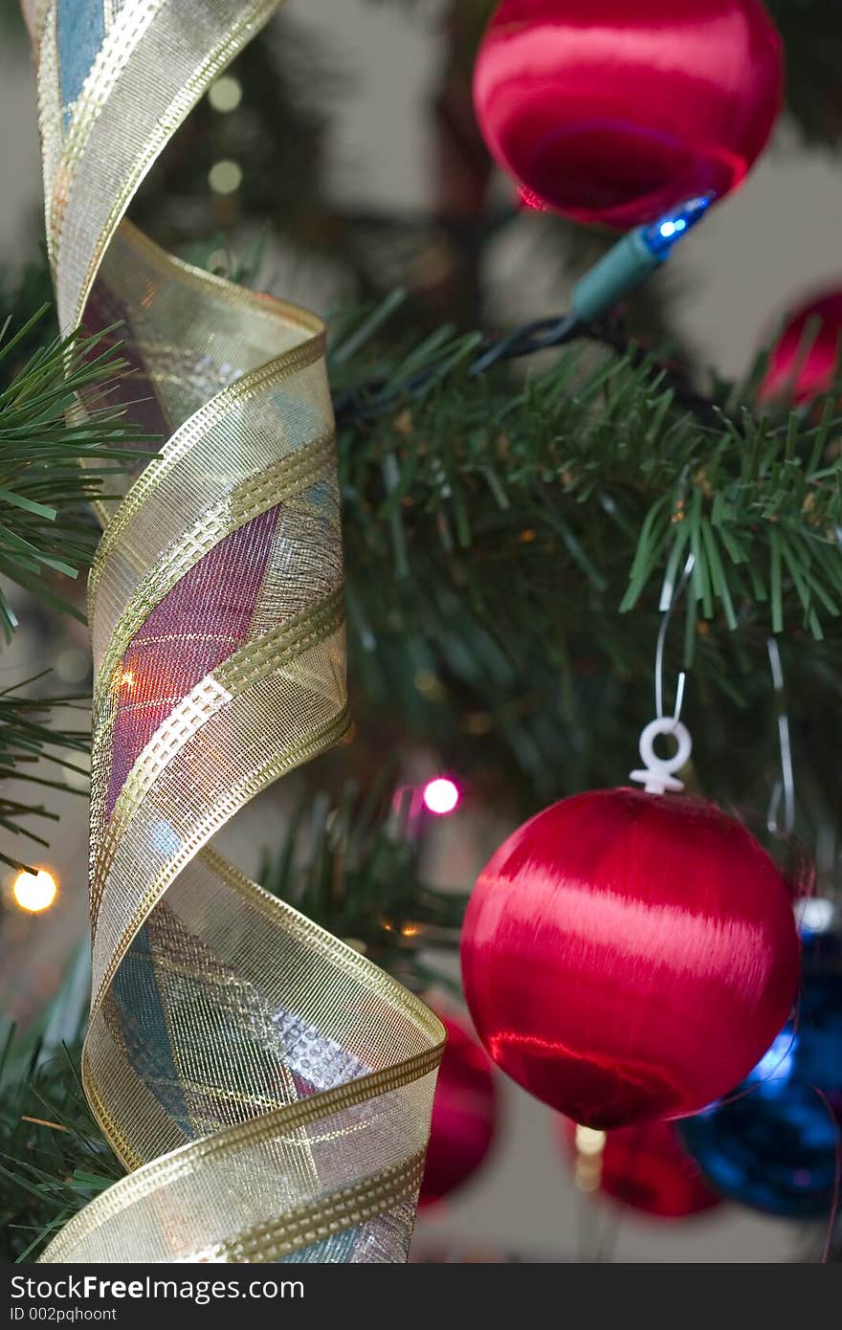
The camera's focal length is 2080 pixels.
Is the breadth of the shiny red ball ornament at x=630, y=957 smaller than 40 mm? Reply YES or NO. NO.
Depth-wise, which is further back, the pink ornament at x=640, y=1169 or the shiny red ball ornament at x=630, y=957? The pink ornament sits farther back.
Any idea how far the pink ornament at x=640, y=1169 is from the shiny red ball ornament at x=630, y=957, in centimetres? My estimate is 17.8 cm.
